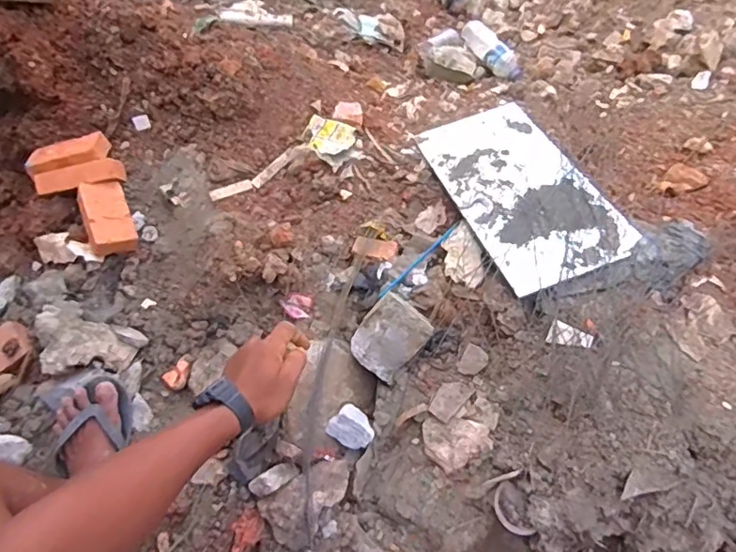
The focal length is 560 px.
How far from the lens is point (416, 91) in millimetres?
1507

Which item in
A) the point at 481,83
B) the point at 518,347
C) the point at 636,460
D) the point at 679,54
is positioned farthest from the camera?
the point at 481,83

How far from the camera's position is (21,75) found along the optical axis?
1.223 meters

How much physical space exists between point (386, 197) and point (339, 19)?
780 millimetres

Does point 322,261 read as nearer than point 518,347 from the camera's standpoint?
No

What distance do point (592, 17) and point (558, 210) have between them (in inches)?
36.20

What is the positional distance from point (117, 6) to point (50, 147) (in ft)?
1.197

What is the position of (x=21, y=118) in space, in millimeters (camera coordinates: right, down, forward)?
(-809, -367, 1299)

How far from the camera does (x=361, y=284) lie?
1.056m

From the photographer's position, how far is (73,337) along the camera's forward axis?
1.001 m

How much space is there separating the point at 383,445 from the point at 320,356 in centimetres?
19.2

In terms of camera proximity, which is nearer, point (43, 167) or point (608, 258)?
point (608, 258)

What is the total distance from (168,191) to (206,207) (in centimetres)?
9.8

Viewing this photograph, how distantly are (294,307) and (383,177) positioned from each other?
1.169ft

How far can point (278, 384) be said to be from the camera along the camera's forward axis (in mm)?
638

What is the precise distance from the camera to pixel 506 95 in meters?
1.472

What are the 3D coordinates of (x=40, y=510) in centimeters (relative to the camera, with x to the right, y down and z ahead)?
(-26.0, 18.6, 44.3)

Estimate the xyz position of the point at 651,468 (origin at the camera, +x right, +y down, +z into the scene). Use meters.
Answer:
(0.404, 0.275, 0.795)

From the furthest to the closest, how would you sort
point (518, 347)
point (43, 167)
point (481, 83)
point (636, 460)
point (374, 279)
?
1. point (481, 83)
2. point (43, 167)
3. point (374, 279)
4. point (518, 347)
5. point (636, 460)

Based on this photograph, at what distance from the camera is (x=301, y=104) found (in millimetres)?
1291

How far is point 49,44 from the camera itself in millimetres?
1240

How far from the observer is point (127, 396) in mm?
959

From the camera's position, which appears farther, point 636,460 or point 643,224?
point 643,224
